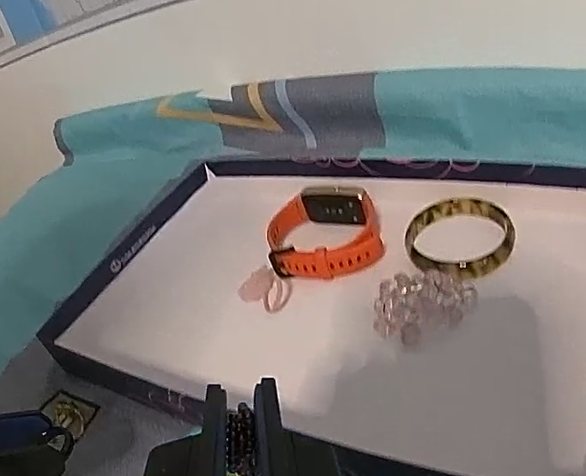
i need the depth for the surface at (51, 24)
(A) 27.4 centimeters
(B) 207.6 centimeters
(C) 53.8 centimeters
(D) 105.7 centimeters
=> C
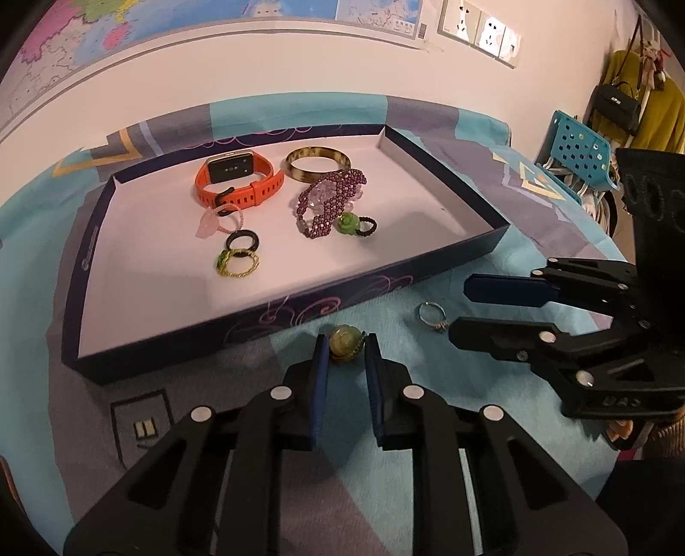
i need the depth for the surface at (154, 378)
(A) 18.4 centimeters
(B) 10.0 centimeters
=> B
